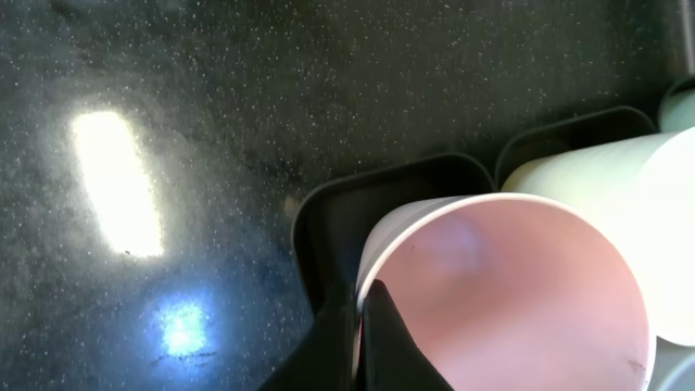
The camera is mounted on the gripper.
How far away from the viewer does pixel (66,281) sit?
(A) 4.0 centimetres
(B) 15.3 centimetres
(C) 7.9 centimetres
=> B
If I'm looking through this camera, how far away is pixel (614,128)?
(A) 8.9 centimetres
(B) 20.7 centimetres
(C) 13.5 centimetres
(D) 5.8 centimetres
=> B
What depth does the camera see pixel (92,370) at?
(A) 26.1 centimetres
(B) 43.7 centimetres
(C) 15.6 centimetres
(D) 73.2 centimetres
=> C
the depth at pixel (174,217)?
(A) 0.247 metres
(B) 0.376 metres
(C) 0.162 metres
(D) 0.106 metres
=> C
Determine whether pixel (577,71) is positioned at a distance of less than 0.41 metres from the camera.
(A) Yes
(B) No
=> A
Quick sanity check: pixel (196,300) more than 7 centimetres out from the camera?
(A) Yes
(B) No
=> A
